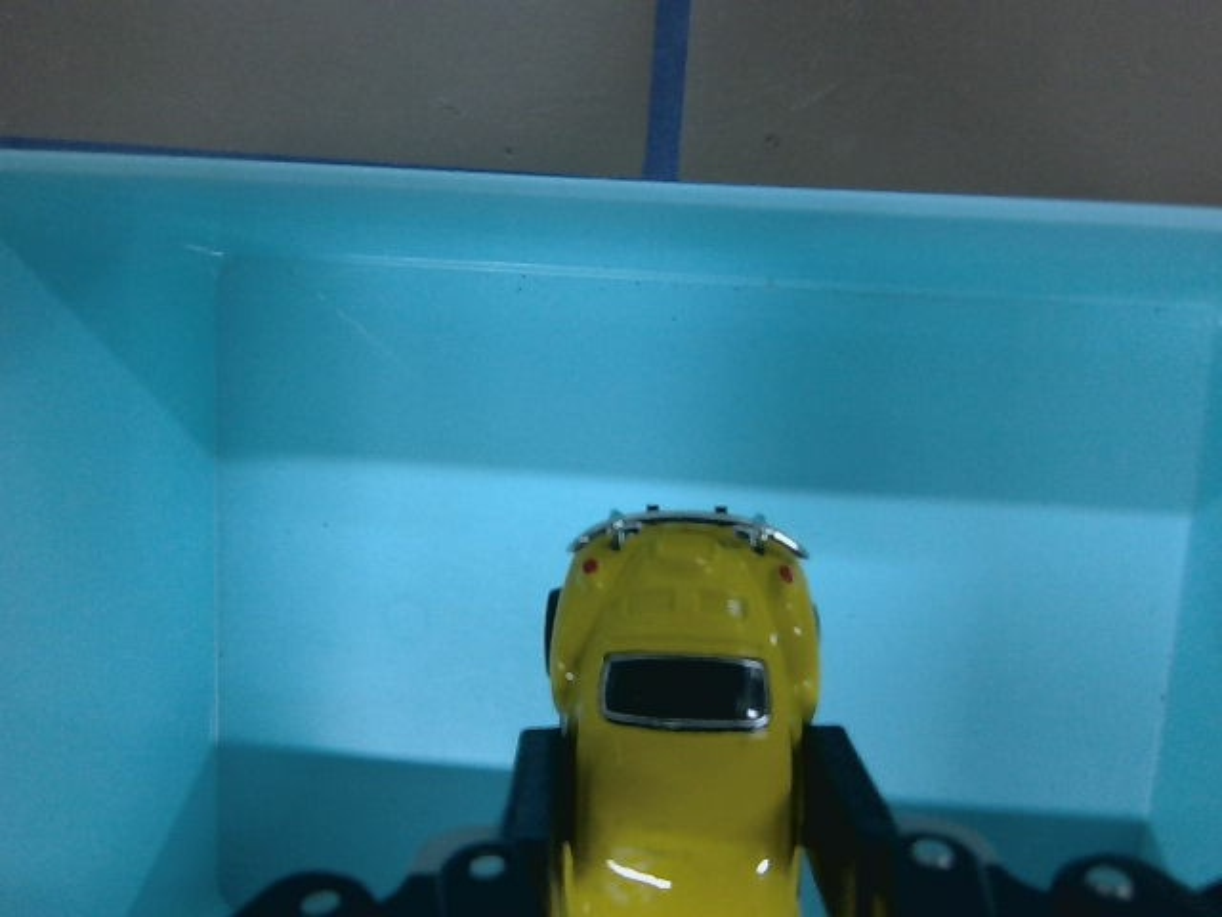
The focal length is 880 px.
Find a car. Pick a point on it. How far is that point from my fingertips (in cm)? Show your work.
Where the fingertips would meet: at (682, 784), depth ≈ 16.0 cm
Car: at (680, 635), depth ≈ 14.3 cm
Ahead = object depth - fingertip depth = 14.3 - 16.0 = -1.7 cm
Right of the fingertips ≈ -0.1 cm
Down from the fingertips ≈ -3.0 cm
Straight-line distance = sqrt(ahead^2 + right^2 + down^2) = sqrt((-1.7)^2 + (-0.1)^2 + (-3.0)^2) = 3.4 cm
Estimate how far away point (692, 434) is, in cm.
26.8
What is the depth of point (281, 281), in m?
0.27
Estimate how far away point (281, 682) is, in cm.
28.7
